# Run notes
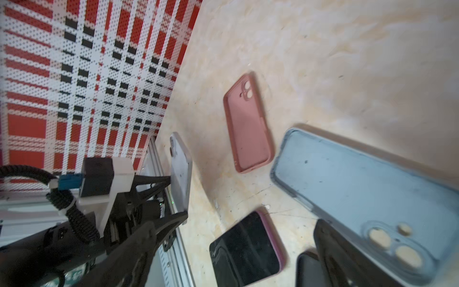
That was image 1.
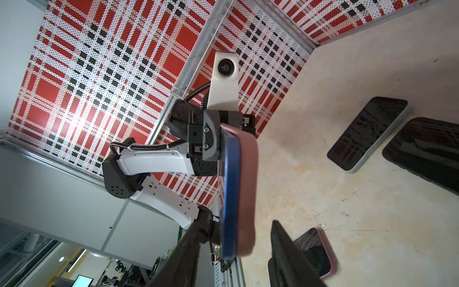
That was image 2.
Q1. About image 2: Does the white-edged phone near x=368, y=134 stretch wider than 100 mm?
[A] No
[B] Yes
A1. A

